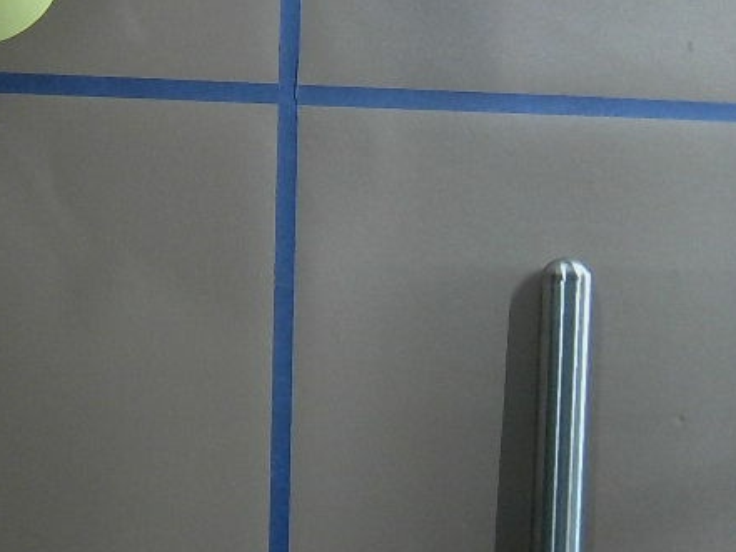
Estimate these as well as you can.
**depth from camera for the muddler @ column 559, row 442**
38.5 centimetres

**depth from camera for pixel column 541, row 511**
38.7 centimetres

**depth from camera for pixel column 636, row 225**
40.7 centimetres

